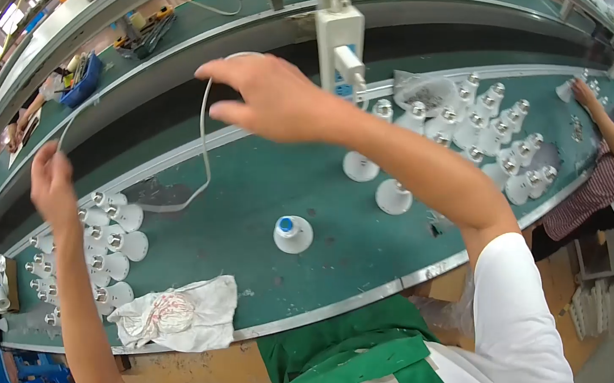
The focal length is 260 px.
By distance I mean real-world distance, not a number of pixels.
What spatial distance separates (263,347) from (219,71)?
0.564m

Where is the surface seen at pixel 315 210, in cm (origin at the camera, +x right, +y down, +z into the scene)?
(1.6, 3.4, 46.6)

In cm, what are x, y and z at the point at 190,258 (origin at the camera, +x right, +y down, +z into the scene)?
(-22.4, 12.7, 45.5)

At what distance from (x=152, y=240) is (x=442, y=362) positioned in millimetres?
543

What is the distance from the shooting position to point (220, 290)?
41.0cm

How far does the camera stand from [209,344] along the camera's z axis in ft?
1.224

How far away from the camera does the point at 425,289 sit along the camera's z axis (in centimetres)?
88.5

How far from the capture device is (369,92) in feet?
1.781

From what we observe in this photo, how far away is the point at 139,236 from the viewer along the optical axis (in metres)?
0.469

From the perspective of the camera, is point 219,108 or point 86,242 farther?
point 86,242

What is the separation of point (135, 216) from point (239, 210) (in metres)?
0.250

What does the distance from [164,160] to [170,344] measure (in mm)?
398

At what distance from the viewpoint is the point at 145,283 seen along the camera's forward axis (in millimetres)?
443

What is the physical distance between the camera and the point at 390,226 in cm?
43.9

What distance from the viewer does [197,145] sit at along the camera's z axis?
1.761ft

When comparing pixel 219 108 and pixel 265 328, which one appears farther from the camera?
pixel 265 328

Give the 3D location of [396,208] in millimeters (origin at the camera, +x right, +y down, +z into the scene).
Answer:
(159, 28, 442)

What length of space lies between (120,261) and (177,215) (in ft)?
0.561

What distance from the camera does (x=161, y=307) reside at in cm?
38.9

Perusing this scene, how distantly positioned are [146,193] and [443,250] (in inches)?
24.93
